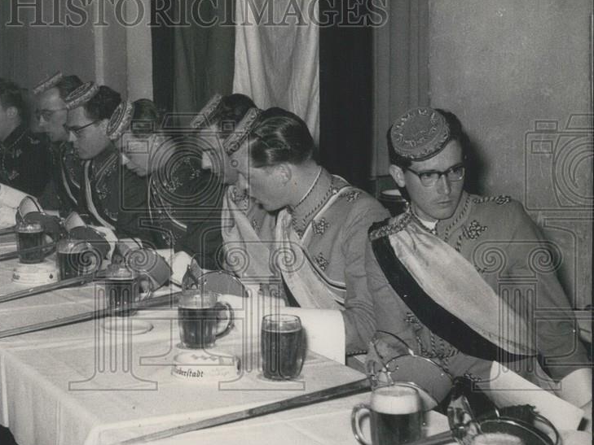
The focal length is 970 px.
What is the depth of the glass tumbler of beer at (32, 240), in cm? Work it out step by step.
Edges: (31, 222), (31, 264)
Physical span: about 12.1 cm
Span in pixels = 264 - 222 = 42 px
Distance = focal length * physical span / span in pixels = 970 * 12.1 / 42 = 279.5 cm
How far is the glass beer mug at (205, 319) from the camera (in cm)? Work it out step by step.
Edges: (200, 290), (200, 349)
Physical span: about 12.0 cm
Span in pixels = 349 - 290 = 59 px
Distance = focal length * physical span / span in pixels = 970 * 12.0 / 59 = 197.3 cm
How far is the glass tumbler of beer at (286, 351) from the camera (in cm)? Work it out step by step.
Edges: (283, 313), (283, 381)
Physical span: about 12.2 cm
Span in pixels = 381 - 313 = 68 px
Distance = focal length * physical span / span in pixels = 970 * 12.2 / 68 = 174.0 cm
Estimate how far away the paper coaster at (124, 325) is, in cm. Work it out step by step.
Edges: (102, 326), (153, 326)
Physical span: about 11.3 cm
Span in pixels = 153 - 102 = 51 px
Distance = focal length * physical span / span in pixels = 970 * 11.3 / 51 = 214.9 cm
